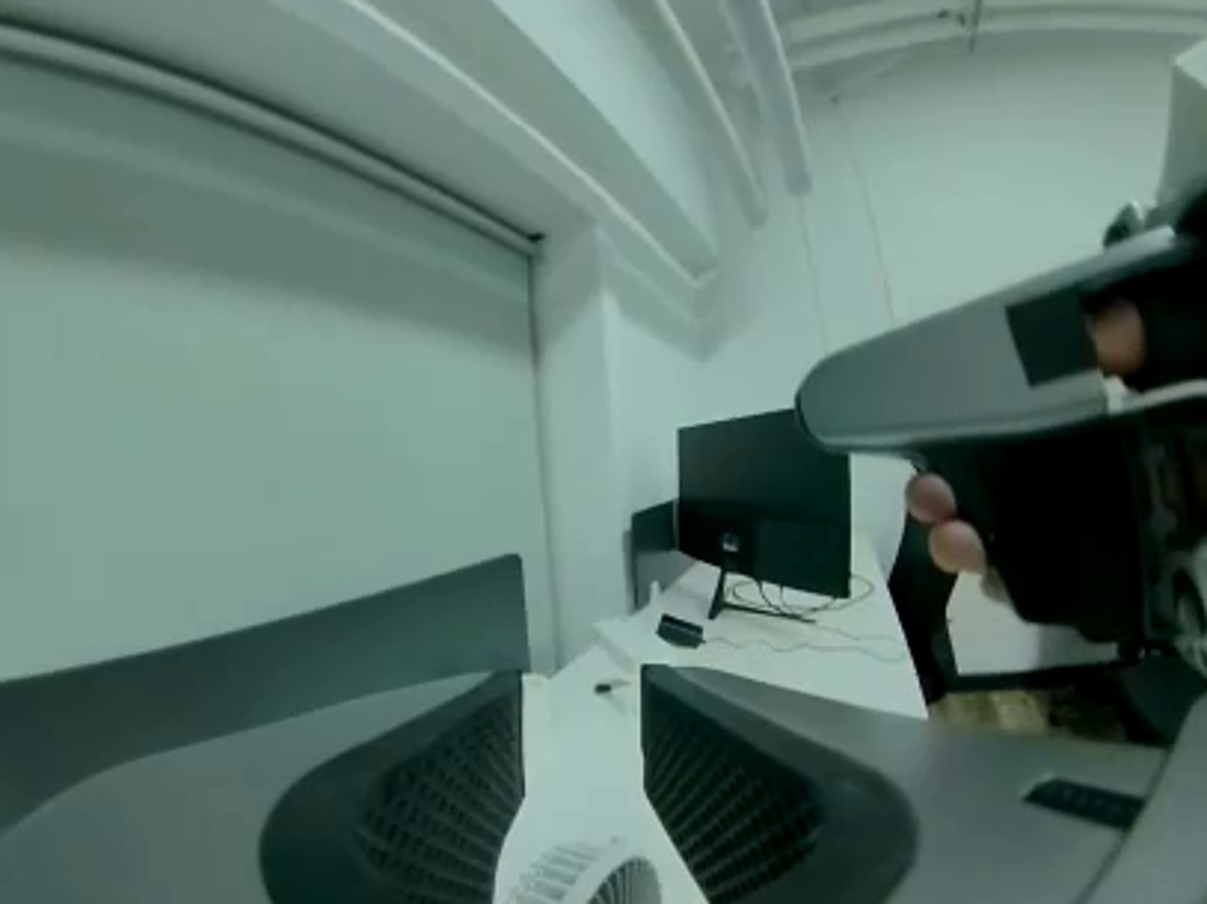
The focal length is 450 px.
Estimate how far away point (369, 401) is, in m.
0.736
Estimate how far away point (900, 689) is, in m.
0.545
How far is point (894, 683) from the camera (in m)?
0.563
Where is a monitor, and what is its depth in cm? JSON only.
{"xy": [763, 505], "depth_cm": 89.6}
